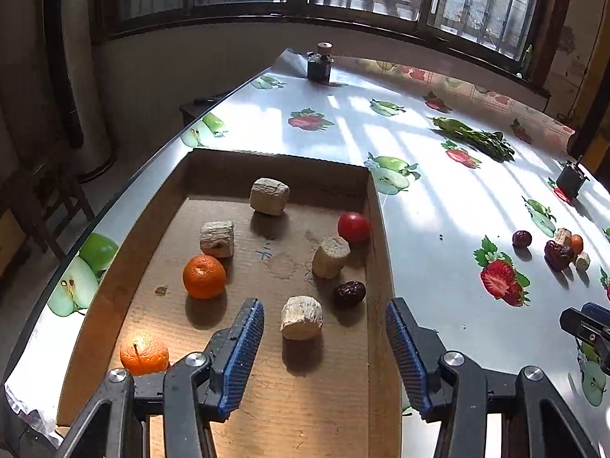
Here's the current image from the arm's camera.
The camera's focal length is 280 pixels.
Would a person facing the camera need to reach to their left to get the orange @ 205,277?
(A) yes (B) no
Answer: B
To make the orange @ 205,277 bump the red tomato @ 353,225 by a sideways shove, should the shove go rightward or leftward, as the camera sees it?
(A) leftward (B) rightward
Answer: B
